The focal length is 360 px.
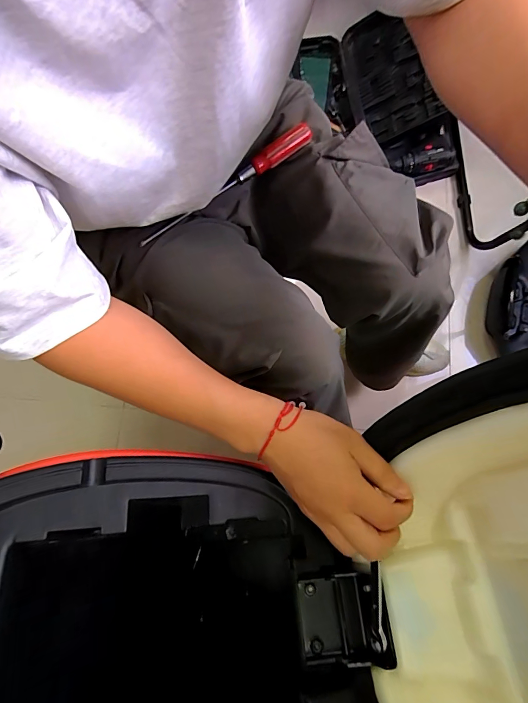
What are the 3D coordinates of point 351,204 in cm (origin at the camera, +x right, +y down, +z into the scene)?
(10.5, -17.8, 44.0)

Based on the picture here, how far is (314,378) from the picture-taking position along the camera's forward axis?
0.43 m

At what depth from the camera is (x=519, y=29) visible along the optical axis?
230 millimetres

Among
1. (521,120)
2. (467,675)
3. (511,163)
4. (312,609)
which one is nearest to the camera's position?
(521,120)

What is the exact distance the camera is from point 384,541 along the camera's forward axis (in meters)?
0.28

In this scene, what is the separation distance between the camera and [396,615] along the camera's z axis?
0.975ft

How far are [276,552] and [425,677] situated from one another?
0.29m

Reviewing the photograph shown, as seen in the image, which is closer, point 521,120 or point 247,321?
point 521,120

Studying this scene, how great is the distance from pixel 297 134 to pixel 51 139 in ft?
1.04

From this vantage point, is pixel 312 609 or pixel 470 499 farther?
pixel 312 609

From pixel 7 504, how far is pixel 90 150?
26.8 centimetres

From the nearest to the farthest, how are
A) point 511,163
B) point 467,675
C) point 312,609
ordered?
point 511,163, point 467,675, point 312,609

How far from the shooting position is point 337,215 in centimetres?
44.4

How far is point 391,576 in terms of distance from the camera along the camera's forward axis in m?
0.31

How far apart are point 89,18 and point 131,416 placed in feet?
2.68

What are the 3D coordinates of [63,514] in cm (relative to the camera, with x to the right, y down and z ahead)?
(-15.7, 12.8, 28.5)

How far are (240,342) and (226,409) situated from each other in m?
0.14

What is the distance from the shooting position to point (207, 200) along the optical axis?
40.1cm

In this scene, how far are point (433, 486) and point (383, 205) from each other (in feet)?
1.04

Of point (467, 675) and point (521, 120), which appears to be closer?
point (521, 120)

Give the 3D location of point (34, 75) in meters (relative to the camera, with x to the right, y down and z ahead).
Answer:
(-0.133, -0.160, 0.211)

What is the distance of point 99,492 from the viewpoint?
11.66 inches

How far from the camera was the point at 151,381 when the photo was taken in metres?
0.31
